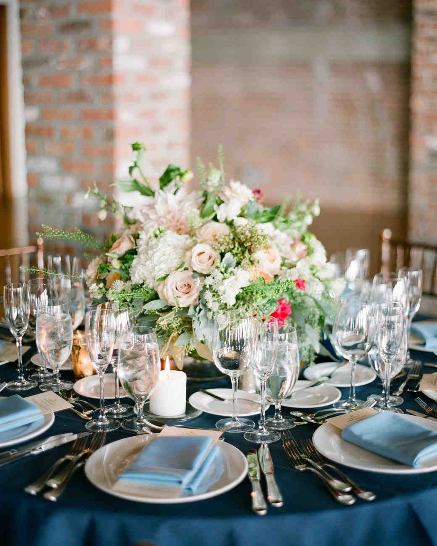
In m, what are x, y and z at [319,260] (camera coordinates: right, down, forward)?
(0.29, -0.04, 1.96)

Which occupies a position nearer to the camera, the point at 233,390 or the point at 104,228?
the point at 233,390

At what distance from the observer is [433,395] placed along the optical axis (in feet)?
5.61

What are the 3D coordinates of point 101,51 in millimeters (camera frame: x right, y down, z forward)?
(-597, -1136, 3438)

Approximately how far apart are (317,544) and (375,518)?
0.12 meters

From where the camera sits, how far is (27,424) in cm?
152

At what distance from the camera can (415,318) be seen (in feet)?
8.44

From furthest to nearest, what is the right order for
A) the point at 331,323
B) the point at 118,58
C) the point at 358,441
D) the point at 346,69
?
the point at 346,69 → the point at 118,58 → the point at 331,323 → the point at 358,441

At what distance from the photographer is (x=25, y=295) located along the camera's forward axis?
1858mm

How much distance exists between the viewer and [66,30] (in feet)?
11.6

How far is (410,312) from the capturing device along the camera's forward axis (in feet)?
7.22

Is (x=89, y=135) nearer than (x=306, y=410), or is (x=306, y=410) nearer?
(x=306, y=410)

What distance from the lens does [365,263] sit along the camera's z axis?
269 centimetres

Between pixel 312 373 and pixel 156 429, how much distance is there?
57 centimetres

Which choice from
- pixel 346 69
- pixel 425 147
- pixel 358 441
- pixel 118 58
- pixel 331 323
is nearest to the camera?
pixel 358 441

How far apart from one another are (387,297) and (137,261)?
0.84 m

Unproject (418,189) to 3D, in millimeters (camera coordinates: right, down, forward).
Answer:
(1747, -727, 5867)

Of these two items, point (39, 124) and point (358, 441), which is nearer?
point (358, 441)

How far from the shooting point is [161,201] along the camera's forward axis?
6.31ft

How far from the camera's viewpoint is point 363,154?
27.3 ft

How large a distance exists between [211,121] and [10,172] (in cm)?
380

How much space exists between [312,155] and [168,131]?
5197 mm

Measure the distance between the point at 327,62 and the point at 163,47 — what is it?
5136 mm
